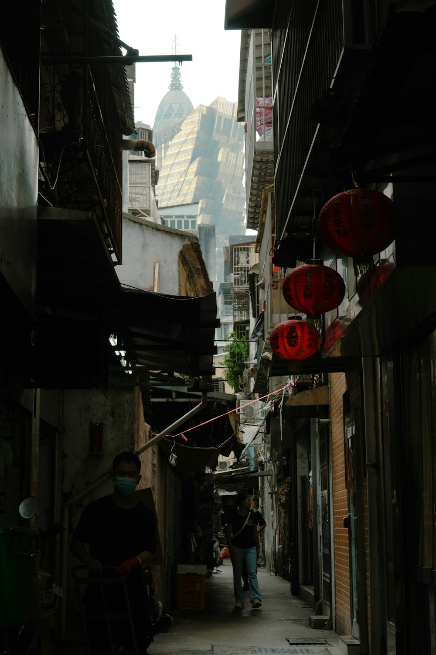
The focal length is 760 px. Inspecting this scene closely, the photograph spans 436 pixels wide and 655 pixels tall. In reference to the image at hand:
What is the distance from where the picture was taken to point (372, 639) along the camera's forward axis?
8.11m

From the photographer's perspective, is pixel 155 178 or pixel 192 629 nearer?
pixel 192 629

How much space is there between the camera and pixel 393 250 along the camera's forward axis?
5.63 metres

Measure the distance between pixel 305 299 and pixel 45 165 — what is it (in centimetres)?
371

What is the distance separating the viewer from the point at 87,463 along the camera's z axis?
10922mm

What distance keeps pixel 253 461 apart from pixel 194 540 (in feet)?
84.8

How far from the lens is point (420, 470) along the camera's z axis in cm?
668

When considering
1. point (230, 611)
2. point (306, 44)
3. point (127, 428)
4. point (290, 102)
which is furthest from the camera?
point (230, 611)

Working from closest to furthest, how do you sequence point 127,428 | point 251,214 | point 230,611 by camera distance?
point 127,428 < point 230,611 < point 251,214

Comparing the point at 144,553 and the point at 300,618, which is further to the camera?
the point at 300,618

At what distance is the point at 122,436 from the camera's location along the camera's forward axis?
36.5 feet

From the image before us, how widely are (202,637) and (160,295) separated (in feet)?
17.2

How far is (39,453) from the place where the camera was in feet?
35.0

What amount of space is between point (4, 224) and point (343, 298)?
4118 mm

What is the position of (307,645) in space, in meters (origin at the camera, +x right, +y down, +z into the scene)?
(1.18, 4.20, 10.06)

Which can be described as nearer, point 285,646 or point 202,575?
point 285,646

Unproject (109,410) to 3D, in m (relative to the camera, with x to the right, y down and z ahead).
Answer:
(-1.60, 1.22, 11.20)

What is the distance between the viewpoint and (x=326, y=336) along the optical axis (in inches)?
363

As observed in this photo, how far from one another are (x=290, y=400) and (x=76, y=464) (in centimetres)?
363

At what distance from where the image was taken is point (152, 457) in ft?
42.7

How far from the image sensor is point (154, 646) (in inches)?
389

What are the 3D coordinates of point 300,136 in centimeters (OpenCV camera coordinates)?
(89, -206, 818)

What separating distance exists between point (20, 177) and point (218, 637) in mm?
7477
